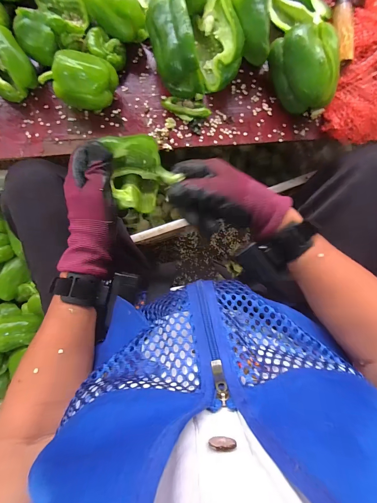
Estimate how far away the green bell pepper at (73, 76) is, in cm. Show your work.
Opposite edges: (40, 75), (112, 101)
Actual size ≈ 11.9 cm
Size in the image = √((112 - 40)² + (101 - 75)²) = 77 px
Focal length ≈ 250 px
Depth = focal length · actual size / size in the image = 250 · 11.9 / 77 = 38.6 cm
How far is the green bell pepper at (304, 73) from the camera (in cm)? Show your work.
Opposite edges: (303, 23), (302, 114)
Actual size ≈ 14.1 cm
Size in the image = √((303 - 302)² + (114 - 23)²) = 91 px
Depth = focal length · actual size / size in the image = 250 · 14.1 / 91 = 38.7 cm
